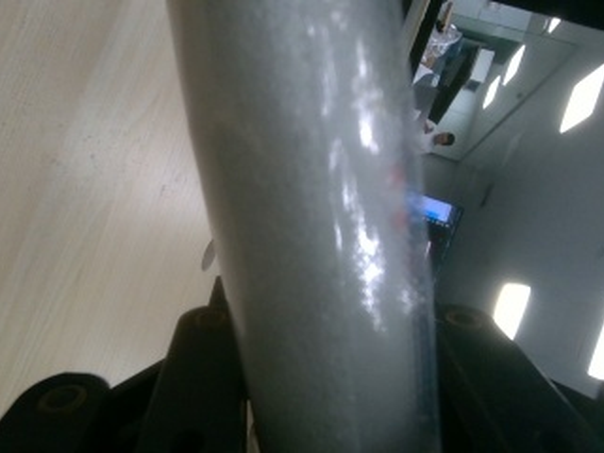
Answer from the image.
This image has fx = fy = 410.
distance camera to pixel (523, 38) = 326.5 centimeters
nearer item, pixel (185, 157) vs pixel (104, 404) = pixel (104, 404)
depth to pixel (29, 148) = 20.6 centimeters
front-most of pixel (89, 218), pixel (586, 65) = pixel (89, 218)
